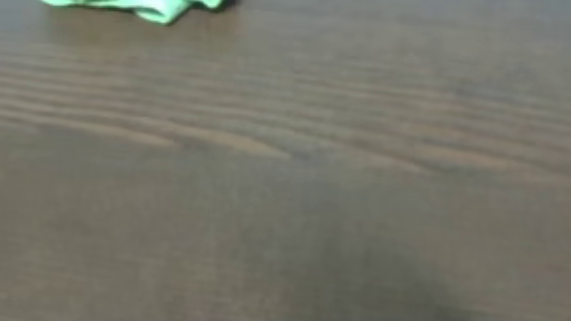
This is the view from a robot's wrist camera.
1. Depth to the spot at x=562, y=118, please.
Its depth is about 35.2 cm.
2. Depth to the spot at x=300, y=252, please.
Its depth is about 28.2 cm.
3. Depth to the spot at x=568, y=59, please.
Its depth is about 39.4 cm.
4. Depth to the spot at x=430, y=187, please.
Its depth is about 31.1 cm.
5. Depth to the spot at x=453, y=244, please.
Its depth is about 28.6 cm.
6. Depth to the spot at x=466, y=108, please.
Its depth is about 35.6 cm.
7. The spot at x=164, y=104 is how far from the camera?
About 35.5 cm from the camera.
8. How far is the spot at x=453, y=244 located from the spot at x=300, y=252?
7.2 cm
